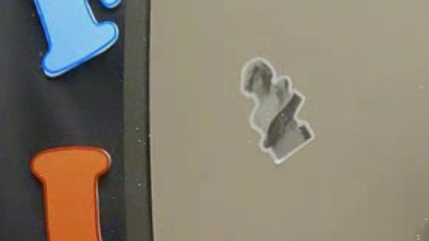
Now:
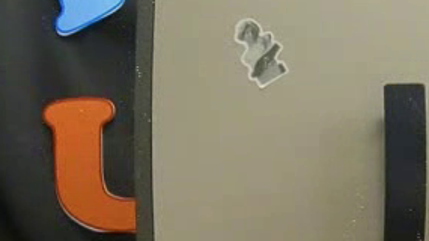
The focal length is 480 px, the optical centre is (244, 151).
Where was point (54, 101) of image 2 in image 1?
[44, 151]
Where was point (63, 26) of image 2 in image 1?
[51, 66]
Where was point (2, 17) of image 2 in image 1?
out of view
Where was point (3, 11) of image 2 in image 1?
out of view
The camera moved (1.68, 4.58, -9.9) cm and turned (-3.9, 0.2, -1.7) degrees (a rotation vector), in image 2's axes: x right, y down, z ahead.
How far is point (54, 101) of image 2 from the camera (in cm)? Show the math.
In image 1: (44, 151)
Lens distortion: too large to triangulate
Estimated depth ~ 95.9 cm
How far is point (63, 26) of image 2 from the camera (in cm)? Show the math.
In image 1: (51, 66)
Lens distortion: too large to triangulate
Estimated depth ~ 95.7 cm
